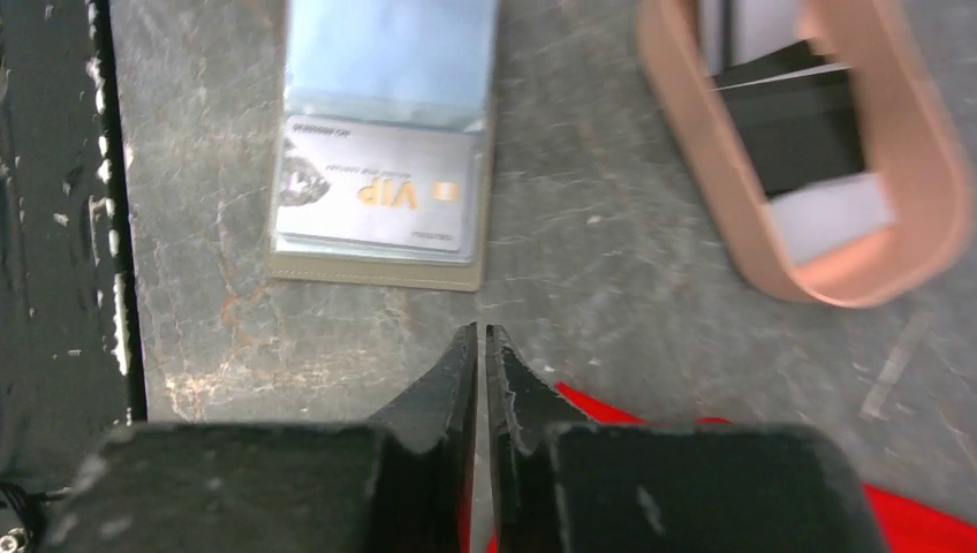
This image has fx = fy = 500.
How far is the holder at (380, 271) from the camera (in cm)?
23.6
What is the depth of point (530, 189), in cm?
25.3
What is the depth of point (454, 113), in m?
0.239
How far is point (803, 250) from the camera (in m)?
0.260
